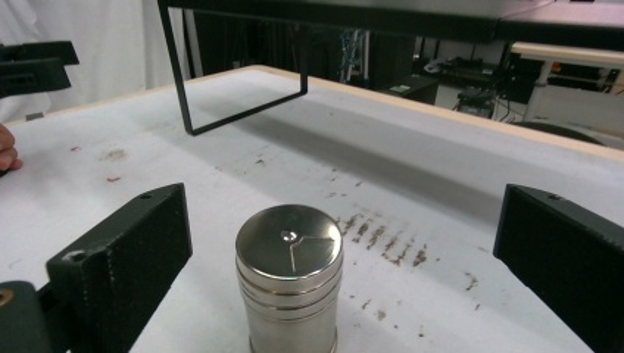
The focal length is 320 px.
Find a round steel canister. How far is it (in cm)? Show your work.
Position in the image: (289, 239)
Opposite edges: (239, 278), (340, 278)
Size in pixels = 340 - 239 = 101 px
Physical size ≈ 3.8 cm
Depth = focal length · physical size / size in pixels = 320 · 3.8 / 101 = 12.0 cm
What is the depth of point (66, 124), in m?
0.401
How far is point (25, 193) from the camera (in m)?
0.276
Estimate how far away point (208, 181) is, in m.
0.295
